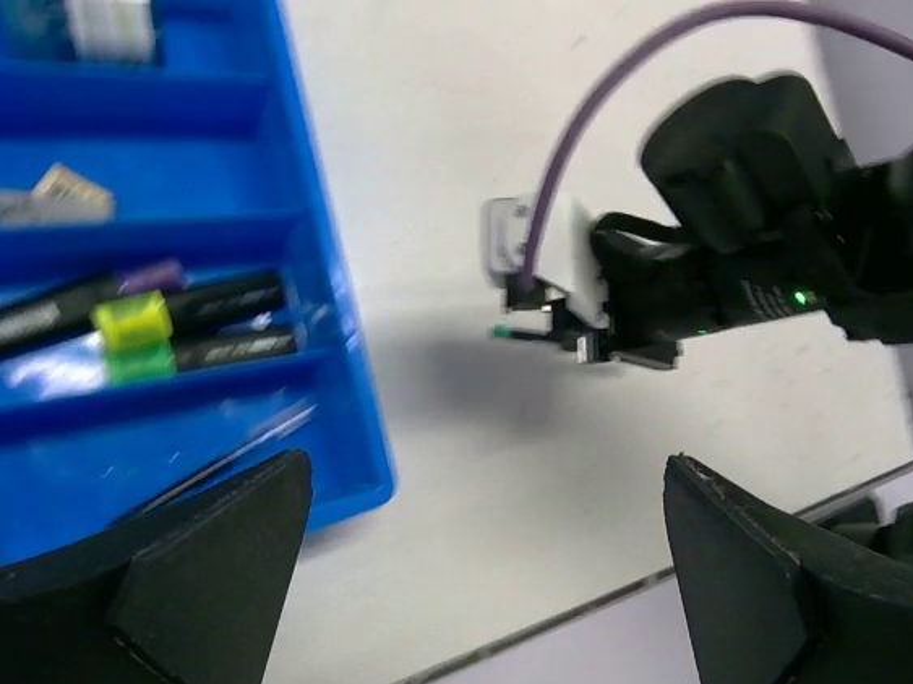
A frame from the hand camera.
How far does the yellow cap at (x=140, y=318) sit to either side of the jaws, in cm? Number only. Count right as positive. -19.8
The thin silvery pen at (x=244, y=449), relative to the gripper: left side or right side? left
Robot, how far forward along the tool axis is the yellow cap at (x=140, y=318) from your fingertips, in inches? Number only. 6.7
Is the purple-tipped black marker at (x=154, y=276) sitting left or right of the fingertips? left
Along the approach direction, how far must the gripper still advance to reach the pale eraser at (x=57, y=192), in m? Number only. 0.220
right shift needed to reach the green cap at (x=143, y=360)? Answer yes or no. No.
